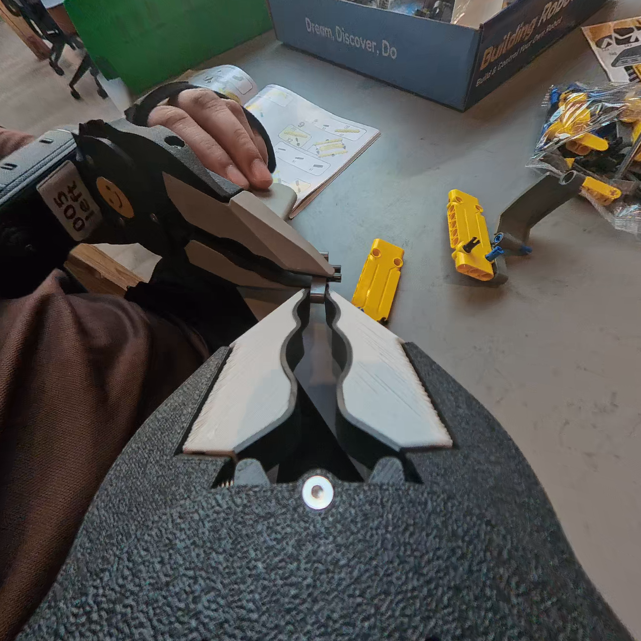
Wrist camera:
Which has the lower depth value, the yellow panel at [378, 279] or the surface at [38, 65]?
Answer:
Should be the yellow panel at [378, 279].
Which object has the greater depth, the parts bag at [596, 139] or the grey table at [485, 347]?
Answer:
The parts bag, by depth.
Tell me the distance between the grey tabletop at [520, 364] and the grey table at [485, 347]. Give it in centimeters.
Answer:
Best guess: 1.8cm.
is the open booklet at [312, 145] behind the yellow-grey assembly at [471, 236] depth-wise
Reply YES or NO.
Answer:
YES
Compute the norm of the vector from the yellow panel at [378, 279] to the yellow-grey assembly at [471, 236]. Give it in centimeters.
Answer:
About 6.4cm, straight-line.
